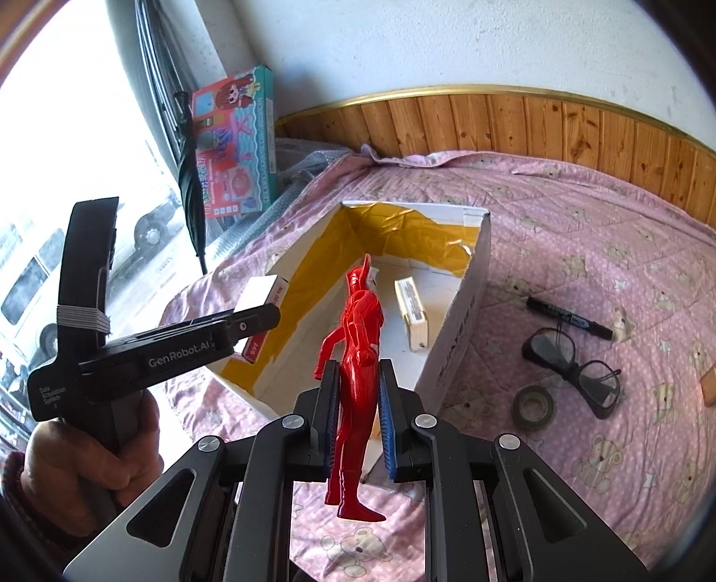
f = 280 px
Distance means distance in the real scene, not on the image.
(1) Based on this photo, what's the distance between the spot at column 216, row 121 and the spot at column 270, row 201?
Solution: 344 mm.
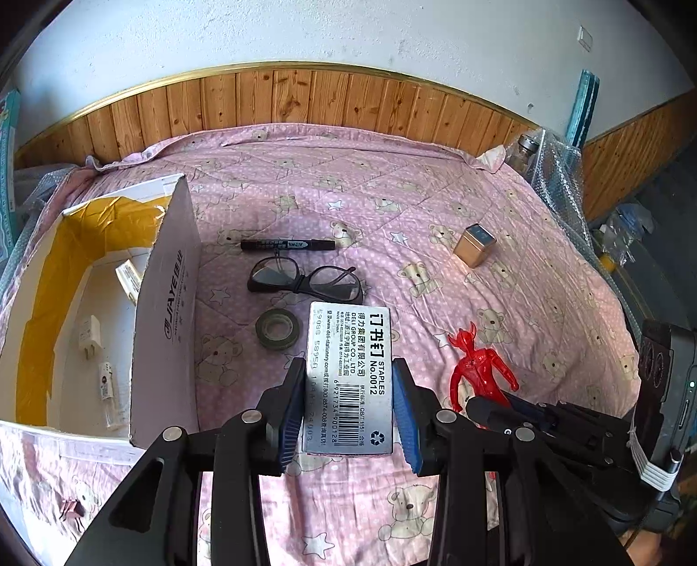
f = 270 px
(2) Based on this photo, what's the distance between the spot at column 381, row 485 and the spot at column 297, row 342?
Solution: 170 mm.
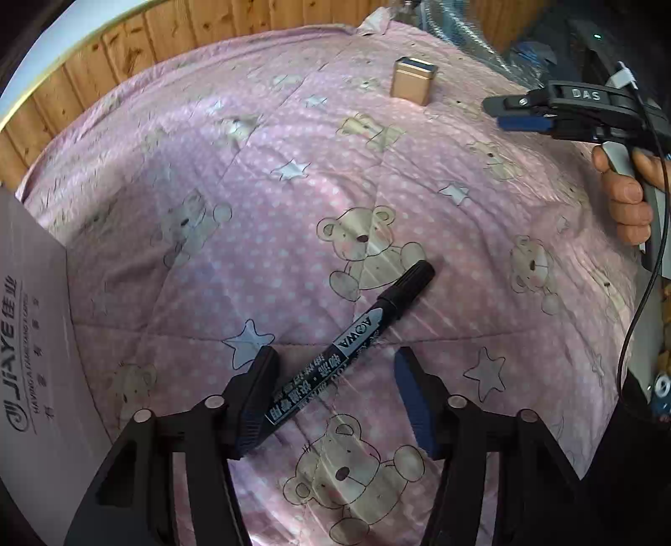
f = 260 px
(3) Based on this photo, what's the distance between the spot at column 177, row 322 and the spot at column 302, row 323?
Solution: 74 mm.
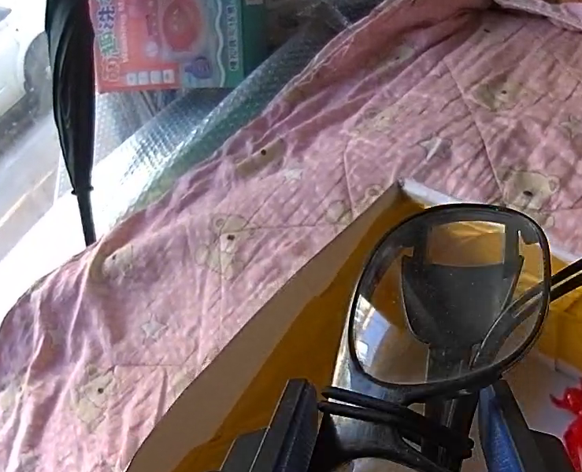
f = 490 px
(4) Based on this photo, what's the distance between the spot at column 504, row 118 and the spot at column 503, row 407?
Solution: 354 mm.
